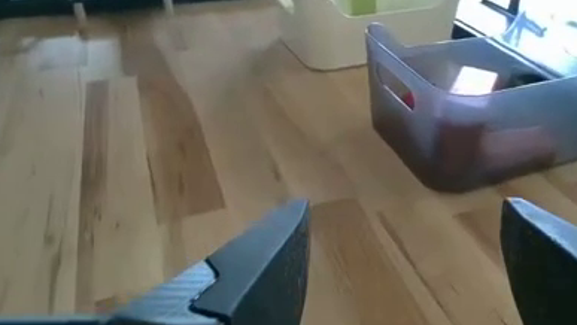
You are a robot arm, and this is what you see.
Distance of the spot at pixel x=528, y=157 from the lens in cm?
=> 33
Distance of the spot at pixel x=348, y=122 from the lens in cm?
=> 42
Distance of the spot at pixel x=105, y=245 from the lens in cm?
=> 31
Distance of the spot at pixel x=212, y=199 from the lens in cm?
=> 34
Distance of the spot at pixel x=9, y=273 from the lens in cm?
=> 30
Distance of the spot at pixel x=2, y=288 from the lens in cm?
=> 29
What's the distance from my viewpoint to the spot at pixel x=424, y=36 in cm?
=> 51
